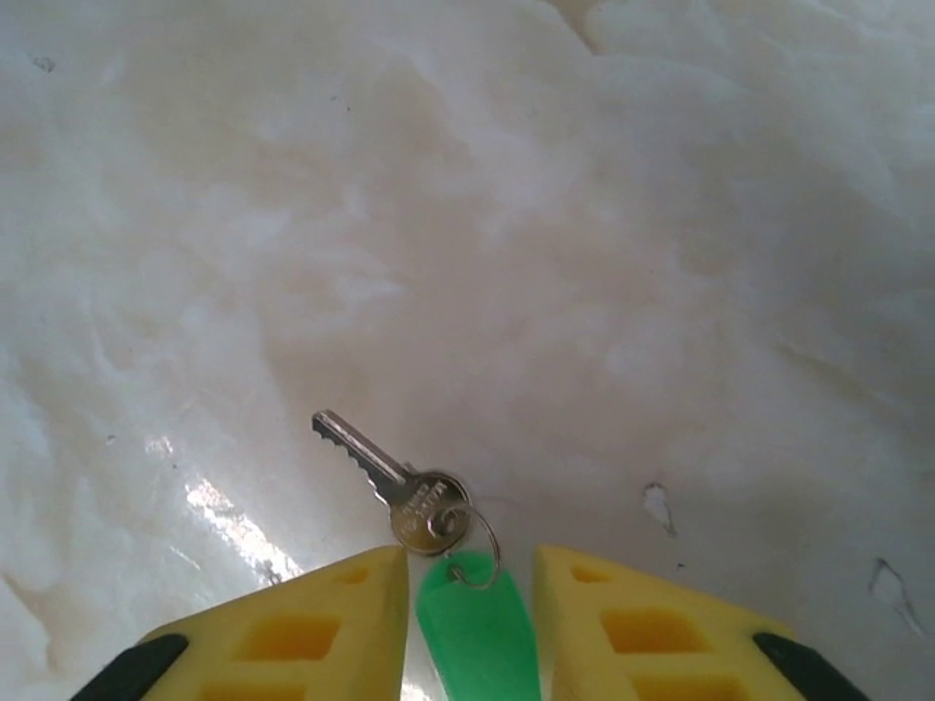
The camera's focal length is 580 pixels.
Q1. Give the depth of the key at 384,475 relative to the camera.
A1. About 127 millimeters.

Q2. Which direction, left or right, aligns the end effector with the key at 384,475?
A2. Left.

